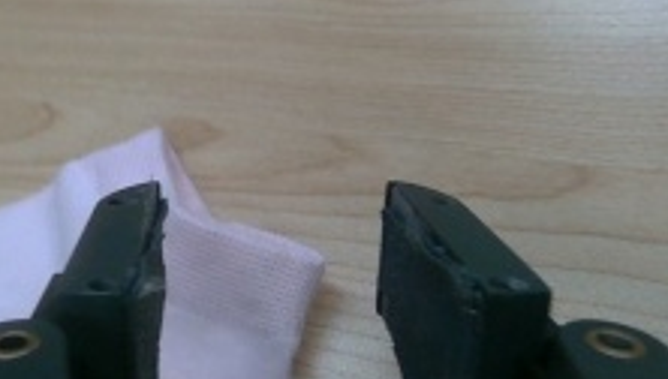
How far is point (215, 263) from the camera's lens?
14.0 centimetres

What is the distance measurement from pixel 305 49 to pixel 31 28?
96 mm

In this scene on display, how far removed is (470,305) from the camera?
0.243 feet

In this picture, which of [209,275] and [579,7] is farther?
[579,7]

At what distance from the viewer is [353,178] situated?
0.504ft

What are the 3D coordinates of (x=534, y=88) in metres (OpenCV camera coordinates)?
(0.044, -0.023, 0.159)

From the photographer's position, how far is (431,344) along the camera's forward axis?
0.279ft

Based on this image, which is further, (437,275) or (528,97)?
(528,97)

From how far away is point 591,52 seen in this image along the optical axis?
162 millimetres

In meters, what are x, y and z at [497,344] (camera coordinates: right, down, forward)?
(0.017, 0.017, 0.075)

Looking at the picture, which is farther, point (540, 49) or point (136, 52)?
point (136, 52)

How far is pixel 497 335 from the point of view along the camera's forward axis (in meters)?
0.075

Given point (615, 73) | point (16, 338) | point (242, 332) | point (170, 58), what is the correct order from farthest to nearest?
point (170, 58), point (615, 73), point (242, 332), point (16, 338)

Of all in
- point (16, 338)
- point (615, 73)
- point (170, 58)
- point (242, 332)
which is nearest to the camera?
point (16, 338)

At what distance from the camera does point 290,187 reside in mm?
155

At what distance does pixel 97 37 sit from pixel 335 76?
0.258 feet

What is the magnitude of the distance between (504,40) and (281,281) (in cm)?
8.2

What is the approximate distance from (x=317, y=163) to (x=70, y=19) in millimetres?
103

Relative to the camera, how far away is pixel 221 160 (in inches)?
6.38

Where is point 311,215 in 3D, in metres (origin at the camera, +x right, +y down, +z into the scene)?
(-0.006, 0.006, 0.150)

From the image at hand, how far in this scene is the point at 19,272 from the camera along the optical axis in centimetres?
15.4

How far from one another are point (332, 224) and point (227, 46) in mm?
66

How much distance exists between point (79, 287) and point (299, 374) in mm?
72
